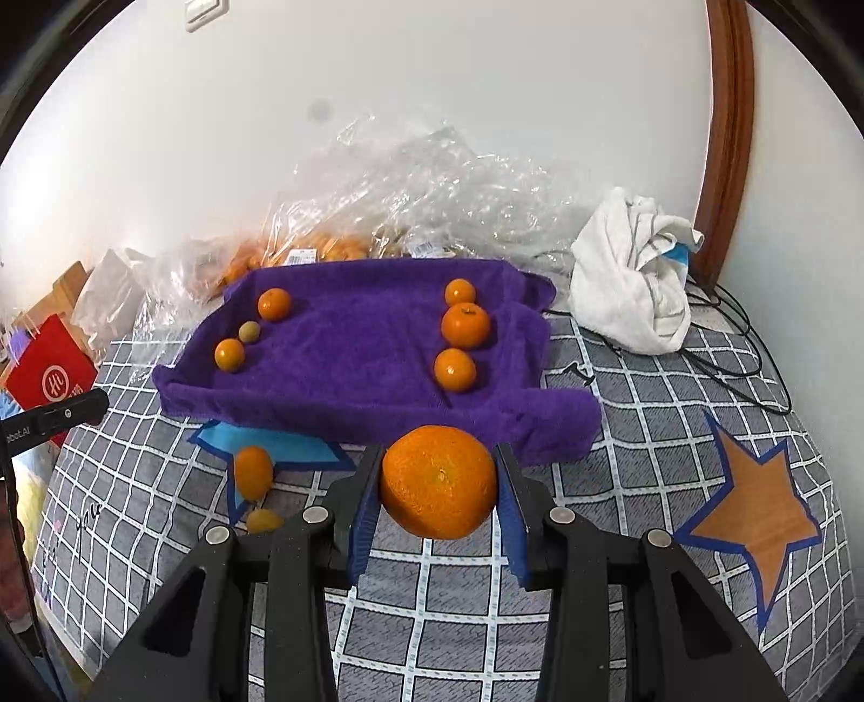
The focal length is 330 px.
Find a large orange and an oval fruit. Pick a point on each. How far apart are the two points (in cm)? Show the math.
Large orange: at (439, 484), depth ≈ 9.5 cm
Oval fruit: at (466, 325), depth ≈ 27.7 cm
Offset in the image plane ≈ 7.4 cm
Depth offset = 27.7 − 9.5 = 18.2 cm
Straight-line distance = √(offset in the image plane² + depth offset²) = √(7.4² + 18.2²) = 19.6 cm
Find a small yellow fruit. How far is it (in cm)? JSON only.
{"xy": [262, 520], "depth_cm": 17.9}
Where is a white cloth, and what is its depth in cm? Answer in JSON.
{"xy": [628, 296], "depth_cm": 25.1}
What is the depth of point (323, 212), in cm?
41.6
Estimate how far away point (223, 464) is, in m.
0.230
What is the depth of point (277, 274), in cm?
37.5
